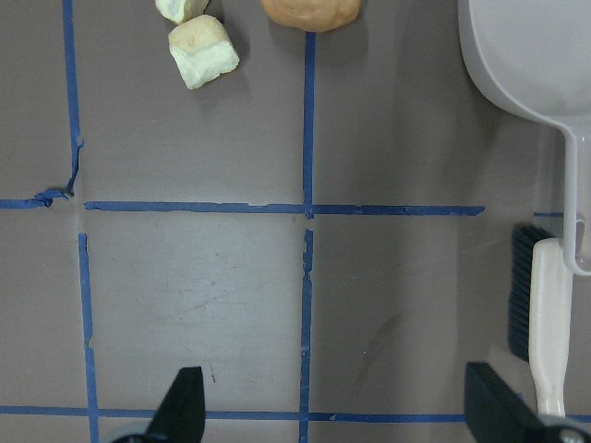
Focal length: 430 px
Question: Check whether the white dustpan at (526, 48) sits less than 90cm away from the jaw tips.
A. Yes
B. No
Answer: A.

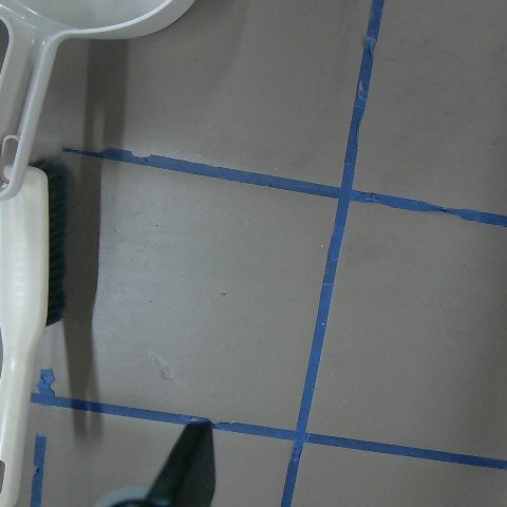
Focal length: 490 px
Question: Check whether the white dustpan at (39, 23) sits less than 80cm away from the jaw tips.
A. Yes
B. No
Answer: A.

